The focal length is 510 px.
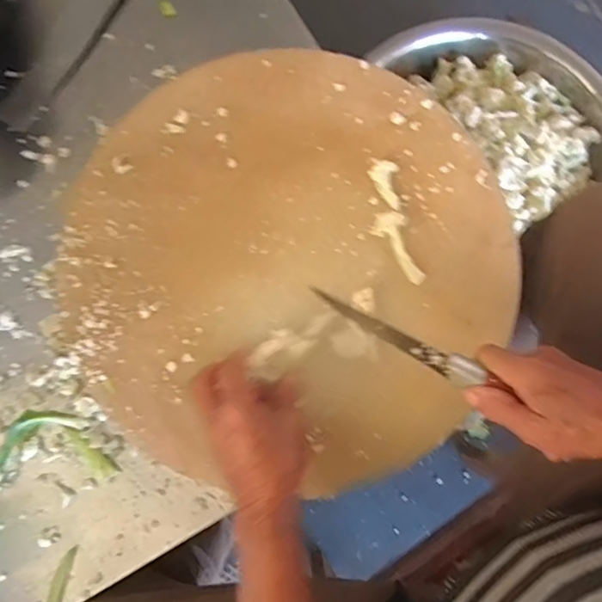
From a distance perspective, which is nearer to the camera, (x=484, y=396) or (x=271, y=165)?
(x=484, y=396)

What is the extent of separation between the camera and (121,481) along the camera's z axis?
475 millimetres

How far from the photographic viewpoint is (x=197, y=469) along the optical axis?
43.6 centimetres

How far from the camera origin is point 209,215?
486 mm

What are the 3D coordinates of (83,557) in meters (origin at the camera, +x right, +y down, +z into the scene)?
(-0.198, 0.234, 0.466)

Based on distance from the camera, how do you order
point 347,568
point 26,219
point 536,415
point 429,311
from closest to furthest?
1. point 536,415
2. point 429,311
3. point 26,219
4. point 347,568

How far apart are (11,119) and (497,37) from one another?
0.771 metres

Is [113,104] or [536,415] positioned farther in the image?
[113,104]

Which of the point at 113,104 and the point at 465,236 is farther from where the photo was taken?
the point at 113,104

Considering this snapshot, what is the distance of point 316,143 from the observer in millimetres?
496

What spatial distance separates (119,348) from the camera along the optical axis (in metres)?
0.463

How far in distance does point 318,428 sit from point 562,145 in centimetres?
67.2

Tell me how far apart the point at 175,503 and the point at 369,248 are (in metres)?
0.297

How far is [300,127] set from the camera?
498mm

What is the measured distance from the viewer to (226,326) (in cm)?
47.1

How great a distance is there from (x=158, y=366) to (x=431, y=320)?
25.0 cm

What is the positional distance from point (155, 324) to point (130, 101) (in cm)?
24.6

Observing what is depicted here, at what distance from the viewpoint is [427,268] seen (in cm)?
47.8

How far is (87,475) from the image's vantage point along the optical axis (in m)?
0.474

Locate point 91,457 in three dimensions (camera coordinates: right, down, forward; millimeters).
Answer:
(-192, 143, 469)

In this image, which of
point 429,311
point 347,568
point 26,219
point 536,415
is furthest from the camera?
point 347,568

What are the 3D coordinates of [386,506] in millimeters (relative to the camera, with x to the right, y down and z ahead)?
(151, 361, 898)

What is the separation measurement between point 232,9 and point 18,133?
26.5 centimetres
